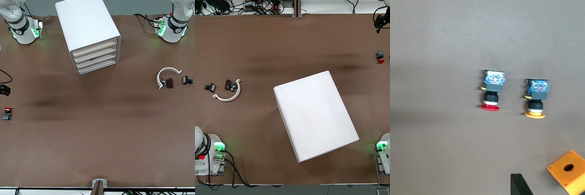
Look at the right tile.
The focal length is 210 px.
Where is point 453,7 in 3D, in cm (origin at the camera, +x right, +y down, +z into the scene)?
(-6.3, -16.3, 38.3)

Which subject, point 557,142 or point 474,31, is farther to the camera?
point 557,142

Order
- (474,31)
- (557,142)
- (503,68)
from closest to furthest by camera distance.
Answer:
(474,31) < (503,68) < (557,142)

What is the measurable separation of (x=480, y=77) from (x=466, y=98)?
5.0cm

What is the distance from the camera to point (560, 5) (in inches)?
16.72

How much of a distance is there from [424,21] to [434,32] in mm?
27

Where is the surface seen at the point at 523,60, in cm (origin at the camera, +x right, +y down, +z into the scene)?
(7.1, -7.4, 43.5)

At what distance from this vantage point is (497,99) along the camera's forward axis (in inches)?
16.44

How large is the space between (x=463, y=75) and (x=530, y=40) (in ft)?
0.483

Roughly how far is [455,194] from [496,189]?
0.097 m

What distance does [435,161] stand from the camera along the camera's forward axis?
443 mm

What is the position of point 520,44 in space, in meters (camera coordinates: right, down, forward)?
(0.064, -0.103, 0.426)

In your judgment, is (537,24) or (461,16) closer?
(461,16)

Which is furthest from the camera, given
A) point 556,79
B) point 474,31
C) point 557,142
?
point 557,142

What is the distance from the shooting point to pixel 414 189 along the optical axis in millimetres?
447

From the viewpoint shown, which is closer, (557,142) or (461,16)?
(461,16)

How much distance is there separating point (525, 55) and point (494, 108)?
121mm

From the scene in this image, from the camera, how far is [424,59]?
39.3 centimetres

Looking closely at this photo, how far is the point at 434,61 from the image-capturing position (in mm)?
398

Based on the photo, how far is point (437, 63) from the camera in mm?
399

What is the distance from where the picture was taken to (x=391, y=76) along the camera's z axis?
1.266 feet

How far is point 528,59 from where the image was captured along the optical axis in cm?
43.7

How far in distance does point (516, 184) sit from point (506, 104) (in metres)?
0.317
